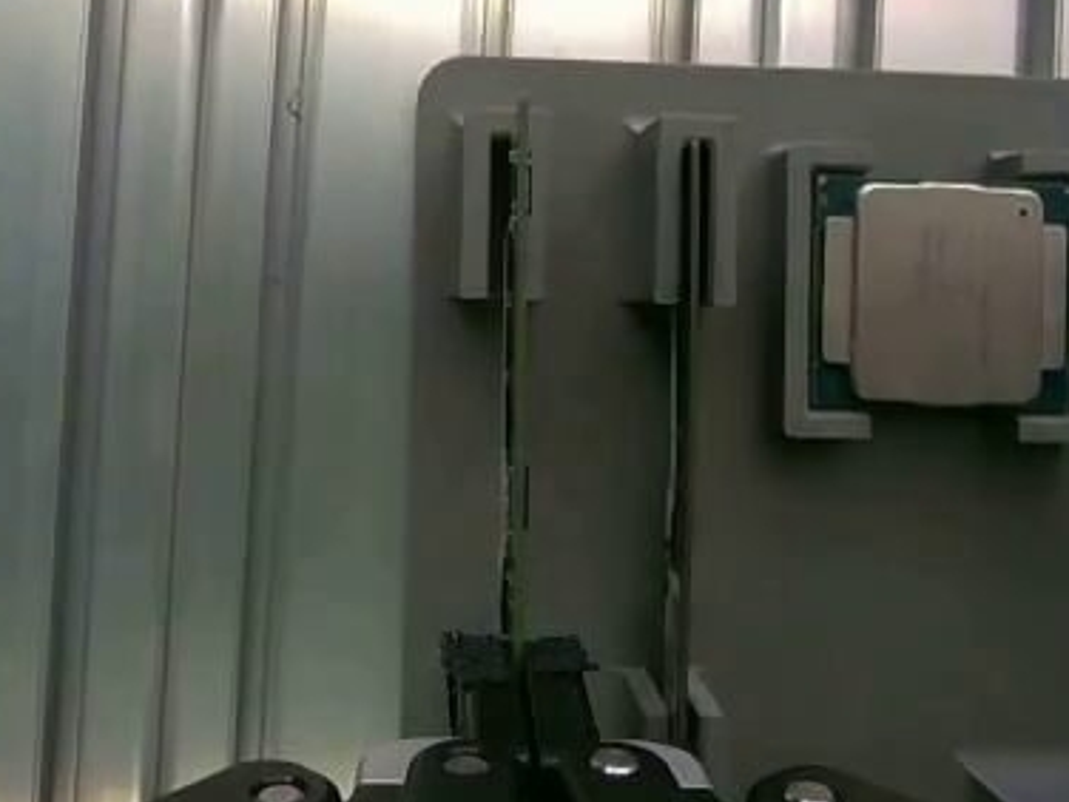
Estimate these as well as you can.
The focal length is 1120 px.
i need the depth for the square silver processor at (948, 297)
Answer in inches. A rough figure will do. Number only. 9
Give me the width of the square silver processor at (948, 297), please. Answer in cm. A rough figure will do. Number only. 4
